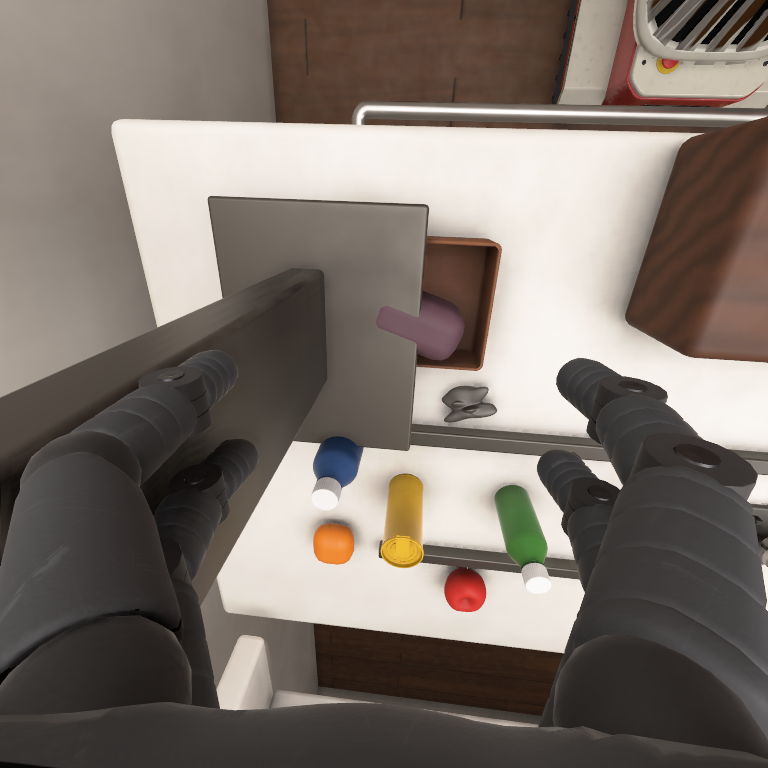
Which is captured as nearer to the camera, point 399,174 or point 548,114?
point 399,174

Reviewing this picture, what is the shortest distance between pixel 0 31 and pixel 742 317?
72.3 cm

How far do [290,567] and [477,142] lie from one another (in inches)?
22.69

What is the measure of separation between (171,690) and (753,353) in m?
0.36

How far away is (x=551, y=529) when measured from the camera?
47.1cm

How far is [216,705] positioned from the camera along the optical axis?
70 mm

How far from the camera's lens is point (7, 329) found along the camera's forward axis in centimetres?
40.5

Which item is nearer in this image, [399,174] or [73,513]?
[73,513]

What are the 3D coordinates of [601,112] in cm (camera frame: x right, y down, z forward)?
(21.7, -27.1, 36.8)

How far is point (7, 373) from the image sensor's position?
409 mm

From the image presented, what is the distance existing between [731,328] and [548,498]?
27.0cm

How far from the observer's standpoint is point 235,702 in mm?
470

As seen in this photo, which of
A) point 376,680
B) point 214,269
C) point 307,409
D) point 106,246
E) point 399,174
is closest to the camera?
point 307,409

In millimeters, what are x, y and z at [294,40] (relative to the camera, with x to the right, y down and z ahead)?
(-241, -926, 993)

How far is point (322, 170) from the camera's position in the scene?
0.32m

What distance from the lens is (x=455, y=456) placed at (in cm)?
43.8

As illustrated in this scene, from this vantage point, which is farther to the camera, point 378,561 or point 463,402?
point 378,561

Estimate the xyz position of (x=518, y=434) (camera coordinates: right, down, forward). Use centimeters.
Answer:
(14.9, 5.6, 40.9)

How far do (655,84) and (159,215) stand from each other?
3.333 feet

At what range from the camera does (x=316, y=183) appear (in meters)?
0.33

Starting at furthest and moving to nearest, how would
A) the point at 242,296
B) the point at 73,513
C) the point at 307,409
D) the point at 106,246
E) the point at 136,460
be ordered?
the point at 106,246 > the point at 307,409 > the point at 242,296 > the point at 136,460 > the point at 73,513

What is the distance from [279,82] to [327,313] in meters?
1.10

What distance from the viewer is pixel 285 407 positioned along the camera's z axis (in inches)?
8.94
